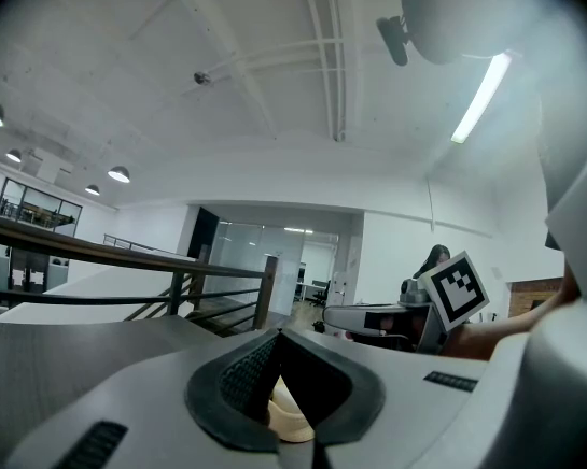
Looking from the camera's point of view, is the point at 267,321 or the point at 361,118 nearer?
the point at 361,118

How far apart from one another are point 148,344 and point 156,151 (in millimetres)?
5143

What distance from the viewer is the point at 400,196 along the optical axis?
2.20 m

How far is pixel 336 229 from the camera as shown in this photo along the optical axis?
4.15 m

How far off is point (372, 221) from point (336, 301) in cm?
187.4

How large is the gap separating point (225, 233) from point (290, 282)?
2.60 m

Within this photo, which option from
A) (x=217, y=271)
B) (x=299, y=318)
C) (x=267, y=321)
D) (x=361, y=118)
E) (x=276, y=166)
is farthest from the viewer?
(x=299, y=318)

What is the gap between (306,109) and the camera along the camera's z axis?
7.533ft

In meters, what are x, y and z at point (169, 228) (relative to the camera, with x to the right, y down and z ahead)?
(-3.034, -0.202, 3.381)

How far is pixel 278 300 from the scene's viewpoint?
4.18 meters

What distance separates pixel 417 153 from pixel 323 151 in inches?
63.34

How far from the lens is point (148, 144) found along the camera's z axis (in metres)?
3.06

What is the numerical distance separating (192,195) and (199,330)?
3317 millimetres

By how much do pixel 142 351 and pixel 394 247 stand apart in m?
2.59

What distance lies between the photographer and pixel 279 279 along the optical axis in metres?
4.33

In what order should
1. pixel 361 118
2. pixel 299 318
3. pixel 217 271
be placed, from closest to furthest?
pixel 217 271
pixel 361 118
pixel 299 318

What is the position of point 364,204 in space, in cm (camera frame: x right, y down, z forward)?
(103.0, -43.8, 228.1)

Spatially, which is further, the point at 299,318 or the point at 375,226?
the point at 299,318

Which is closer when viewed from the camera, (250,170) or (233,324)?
(233,324)

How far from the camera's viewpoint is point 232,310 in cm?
147.9

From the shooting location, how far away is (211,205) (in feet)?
12.74

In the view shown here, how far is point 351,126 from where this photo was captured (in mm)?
2261

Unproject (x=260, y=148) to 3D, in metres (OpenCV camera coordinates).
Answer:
(-0.623, -1.675, 2.955)
